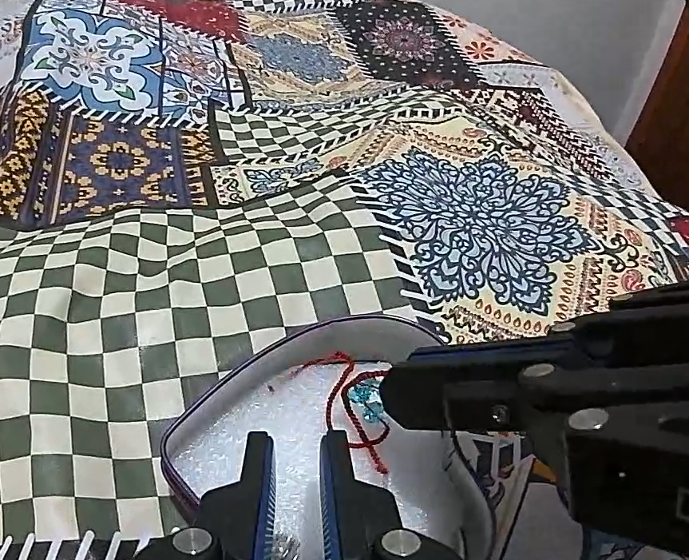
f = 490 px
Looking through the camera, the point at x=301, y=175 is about 31.0 centimeters away.
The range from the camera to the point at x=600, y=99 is 179.5 centimeters.
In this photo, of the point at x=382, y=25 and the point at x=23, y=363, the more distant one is the point at x=382, y=25.
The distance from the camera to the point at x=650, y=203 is 35.6 centimeters.
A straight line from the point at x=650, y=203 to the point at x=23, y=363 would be 44.0 centimeters long.
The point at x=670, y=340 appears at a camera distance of 10.3 centimeters.
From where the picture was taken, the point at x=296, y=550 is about 12.0 centimeters away.
